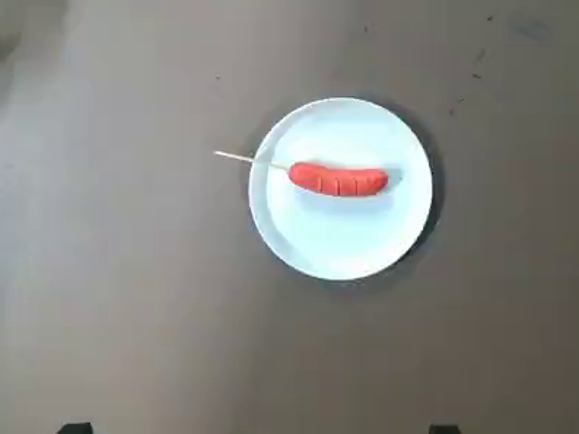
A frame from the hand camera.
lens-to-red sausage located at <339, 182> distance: 22 inches
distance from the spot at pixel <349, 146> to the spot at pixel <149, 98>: 8 inches
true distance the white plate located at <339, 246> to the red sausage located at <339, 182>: 3 inches
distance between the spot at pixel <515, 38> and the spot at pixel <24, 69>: 20 inches
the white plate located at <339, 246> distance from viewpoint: 23 inches
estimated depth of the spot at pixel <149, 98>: 23 inches
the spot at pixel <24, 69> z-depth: 23 inches
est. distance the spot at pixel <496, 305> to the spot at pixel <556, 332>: 3 inches
